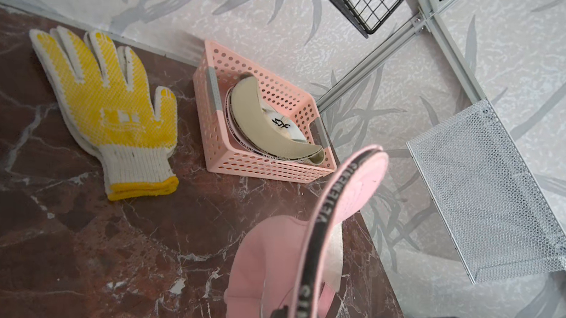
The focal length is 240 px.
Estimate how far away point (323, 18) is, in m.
0.550
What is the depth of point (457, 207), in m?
0.625
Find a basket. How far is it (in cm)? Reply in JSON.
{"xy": [228, 157], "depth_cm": 36.8}
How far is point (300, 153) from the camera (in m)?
0.395
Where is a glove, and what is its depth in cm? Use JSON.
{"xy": [124, 132], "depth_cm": 31.6}
